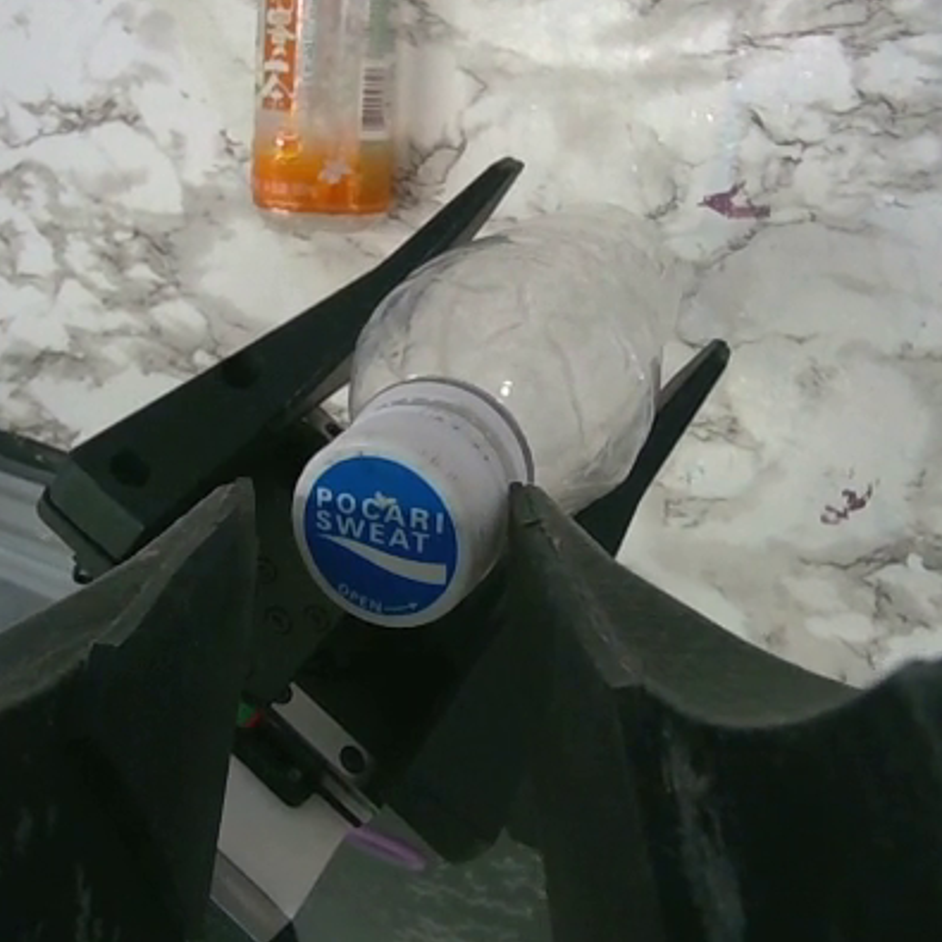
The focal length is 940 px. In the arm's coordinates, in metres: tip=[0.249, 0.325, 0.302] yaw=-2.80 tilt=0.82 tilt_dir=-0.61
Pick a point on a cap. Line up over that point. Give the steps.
Cap: pixel (399, 504)
Spot straight below the gripper: (378, 513)
Gap right in the picture ≈ 0.012 m
Gap up in the picture ≈ 0.008 m
Picture right, in the arm's axes = (cos(yaw), sin(yaw)) = (cos(-2.80), sin(-2.80)) = (-0.942, -0.335)
Picture up, in the arm's axes = (-sin(yaw), cos(yaw)) = (0.335, -0.942)
Move = gap right · picture right + gap up · picture up = 0.012 · (-0.942, -0.335) + 0.008 · (0.335, -0.942) = (-0.009, -0.012) m
New position = tip + move = (0.249, 0.325) + (-0.009, -0.012) = (0.240, 0.313) m
Distance to move = √((-0.009)² + (-0.012)²) = 0.015 m
Lined up before the move (within 0.02 m)? 0.015 < 0.02, so yes
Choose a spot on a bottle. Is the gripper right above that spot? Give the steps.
Bottle: pixel (511, 361)
Spot straight below the gripper: (378, 513)
Gap right in the picture ≈ 0.009 m
Gap up in the picture ≈ 0.020 m
Picture right, in the arm's axes = (cos(yaw), sin(yaw)) = (cos(-2.80), sin(-2.80)) = (-0.942, -0.335)
Picture up, in the arm's axes = (-sin(yaw), cos(yaw)) = (0.335, -0.942)
Move = gap right · picture right + gap up · picture up = 0.009 · (-0.942, -0.335) + 0.020 · (0.335, -0.942) = (-0.002, -0.022) m
New position = tip + move = (0.249, 0.325) + (-0.002, -0.022) = (0.247, 0.303) m
Distance to move = √((-0.002)² + (-0.022)²) = 0.022 m
Lined up (within 0.02 m)? 0.022 ≥ 0.02, so no
